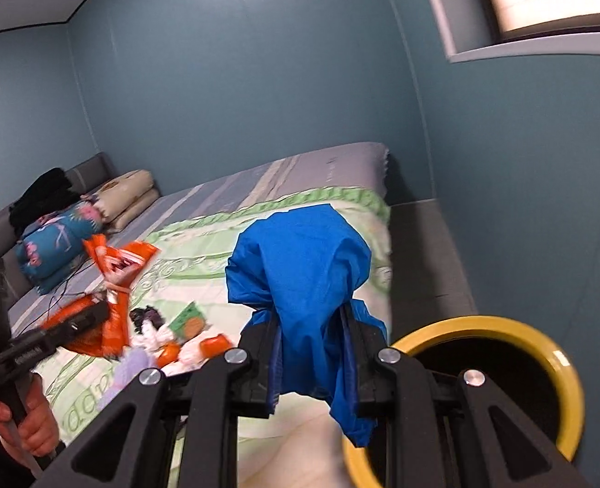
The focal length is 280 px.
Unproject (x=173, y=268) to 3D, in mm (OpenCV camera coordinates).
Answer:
(-389, 79, 810)

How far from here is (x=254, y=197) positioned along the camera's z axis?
4.129 ft

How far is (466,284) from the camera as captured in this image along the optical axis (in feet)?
3.347

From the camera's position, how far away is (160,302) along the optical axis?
66.5cm

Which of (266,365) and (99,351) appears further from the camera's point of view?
(99,351)

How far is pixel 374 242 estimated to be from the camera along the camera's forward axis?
0.658 m

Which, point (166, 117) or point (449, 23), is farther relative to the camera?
point (166, 117)

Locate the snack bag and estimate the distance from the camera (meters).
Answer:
(116,293), 0.212 meters

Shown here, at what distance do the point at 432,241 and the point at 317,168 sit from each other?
69.4 cm

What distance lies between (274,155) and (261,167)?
0.413 feet

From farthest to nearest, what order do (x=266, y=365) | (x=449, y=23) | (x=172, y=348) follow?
(x=449, y=23), (x=172, y=348), (x=266, y=365)

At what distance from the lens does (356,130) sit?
1.580 meters

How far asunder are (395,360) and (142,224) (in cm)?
189.1

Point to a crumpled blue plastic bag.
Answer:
[304, 271]

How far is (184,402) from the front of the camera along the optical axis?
0.214 ft

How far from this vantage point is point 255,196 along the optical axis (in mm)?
1285

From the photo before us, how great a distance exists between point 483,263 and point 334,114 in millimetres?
1215

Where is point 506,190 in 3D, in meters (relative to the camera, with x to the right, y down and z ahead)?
(0.459, -0.115, 0.499)

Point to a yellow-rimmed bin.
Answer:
(562,367)

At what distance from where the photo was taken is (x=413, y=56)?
1.190 metres
